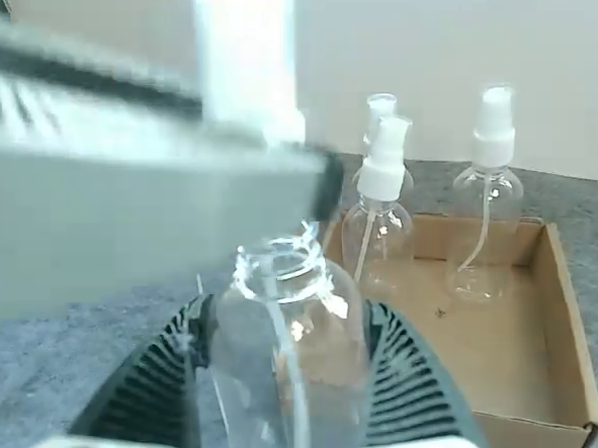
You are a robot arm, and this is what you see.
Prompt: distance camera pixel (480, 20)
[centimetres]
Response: 38cm

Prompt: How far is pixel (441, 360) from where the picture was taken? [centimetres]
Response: 28cm

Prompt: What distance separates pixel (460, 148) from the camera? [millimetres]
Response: 455mm

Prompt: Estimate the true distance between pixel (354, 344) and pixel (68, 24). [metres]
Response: 0.65m

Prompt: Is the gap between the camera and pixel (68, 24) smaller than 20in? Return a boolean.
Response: false

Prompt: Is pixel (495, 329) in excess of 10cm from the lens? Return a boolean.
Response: true

